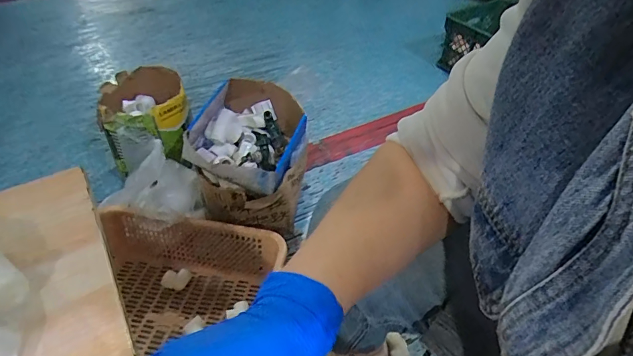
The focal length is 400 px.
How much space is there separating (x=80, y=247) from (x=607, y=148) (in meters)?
0.41

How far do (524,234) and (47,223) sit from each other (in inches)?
16.90

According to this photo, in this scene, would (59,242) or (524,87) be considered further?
(59,242)

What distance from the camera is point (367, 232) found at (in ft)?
0.94

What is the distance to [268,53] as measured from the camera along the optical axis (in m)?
1.94

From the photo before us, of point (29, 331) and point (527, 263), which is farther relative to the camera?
point (29, 331)

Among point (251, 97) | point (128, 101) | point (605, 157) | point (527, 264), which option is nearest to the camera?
point (605, 157)

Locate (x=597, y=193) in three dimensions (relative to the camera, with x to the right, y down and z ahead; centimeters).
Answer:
(11.6, 0.6, 16.7)

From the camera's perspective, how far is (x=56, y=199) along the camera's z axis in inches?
17.33

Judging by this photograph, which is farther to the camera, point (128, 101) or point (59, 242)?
point (128, 101)

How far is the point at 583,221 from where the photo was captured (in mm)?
170

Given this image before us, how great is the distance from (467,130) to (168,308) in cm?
76.6

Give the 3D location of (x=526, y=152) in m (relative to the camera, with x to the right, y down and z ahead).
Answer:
(0.106, -0.013, 0.204)

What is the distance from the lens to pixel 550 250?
18.1 centimetres

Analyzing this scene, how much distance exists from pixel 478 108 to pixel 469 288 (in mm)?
176

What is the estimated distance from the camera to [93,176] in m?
1.25

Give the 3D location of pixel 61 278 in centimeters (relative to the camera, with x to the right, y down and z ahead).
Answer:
(-22.3, 8.8, 35.4)

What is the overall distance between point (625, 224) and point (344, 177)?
970 mm

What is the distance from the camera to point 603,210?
165 millimetres

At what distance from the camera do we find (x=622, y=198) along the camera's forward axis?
0.16 m

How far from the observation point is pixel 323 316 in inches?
9.44

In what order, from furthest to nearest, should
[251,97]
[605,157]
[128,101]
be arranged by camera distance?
[128,101] → [251,97] → [605,157]

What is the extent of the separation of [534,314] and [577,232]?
0.149 feet
